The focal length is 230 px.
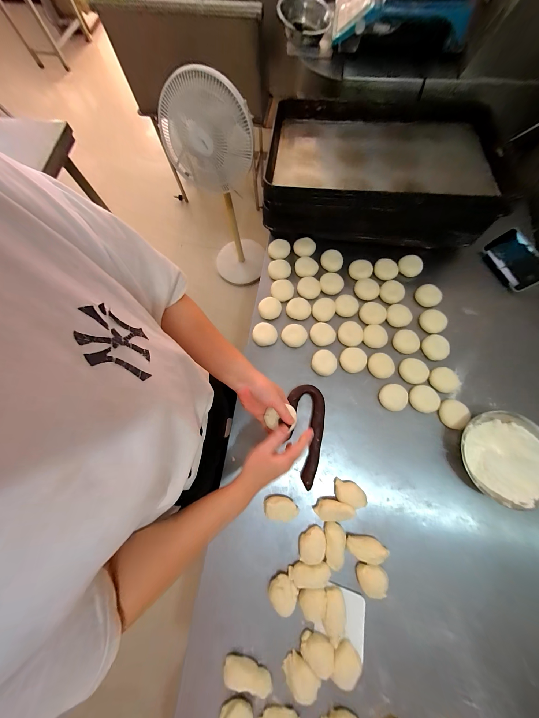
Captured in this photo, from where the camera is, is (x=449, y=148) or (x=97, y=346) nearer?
(x=97, y=346)

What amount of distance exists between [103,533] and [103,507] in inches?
1.11

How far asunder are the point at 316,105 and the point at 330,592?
1.256 m

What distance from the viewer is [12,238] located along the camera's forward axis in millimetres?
160

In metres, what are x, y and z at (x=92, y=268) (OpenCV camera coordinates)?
(-0.162, -0.083, 0.213)

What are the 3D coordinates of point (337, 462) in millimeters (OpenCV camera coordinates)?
(156, 239, 537)

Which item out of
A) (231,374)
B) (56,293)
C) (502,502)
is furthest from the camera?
(502,502)

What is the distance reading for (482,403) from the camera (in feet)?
1.867

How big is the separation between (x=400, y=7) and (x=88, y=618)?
1280 mm

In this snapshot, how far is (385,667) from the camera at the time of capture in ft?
1.468

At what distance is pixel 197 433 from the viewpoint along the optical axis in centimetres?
32.0

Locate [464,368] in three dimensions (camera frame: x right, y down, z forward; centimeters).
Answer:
(49.8, 2.5, 59.3)

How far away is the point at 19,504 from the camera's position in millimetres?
150

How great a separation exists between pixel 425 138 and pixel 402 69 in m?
0.177

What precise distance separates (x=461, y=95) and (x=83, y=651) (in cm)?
131.9

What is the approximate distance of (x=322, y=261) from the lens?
0.681 meters

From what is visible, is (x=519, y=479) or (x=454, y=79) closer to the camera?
(x=519, y=479)

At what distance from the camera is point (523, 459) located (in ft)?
1.631

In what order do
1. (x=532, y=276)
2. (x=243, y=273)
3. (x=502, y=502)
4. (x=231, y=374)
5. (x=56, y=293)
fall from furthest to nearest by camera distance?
(x=243, y=273), (x=532, y=276), (x=502, y=502), (x=231, y=374), (x=56, y=293)

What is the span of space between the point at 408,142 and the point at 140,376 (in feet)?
3.244

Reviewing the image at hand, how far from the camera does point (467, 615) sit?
46.7 cm

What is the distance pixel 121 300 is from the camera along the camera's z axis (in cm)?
23.6
